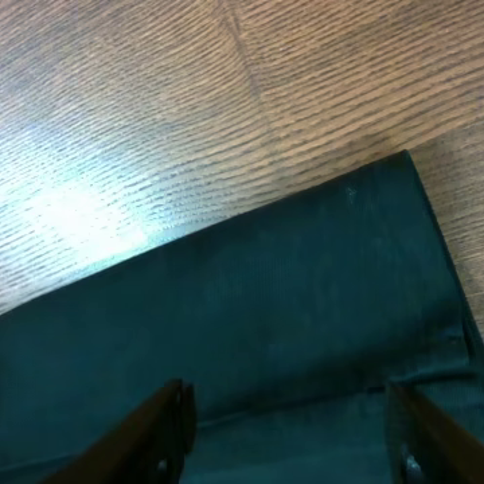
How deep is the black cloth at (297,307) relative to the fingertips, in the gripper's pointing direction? Approximately 89mm.
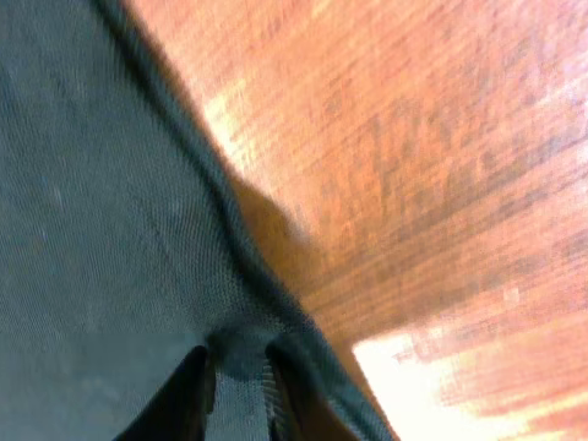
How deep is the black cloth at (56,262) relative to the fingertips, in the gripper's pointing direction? Approximately 13mm.
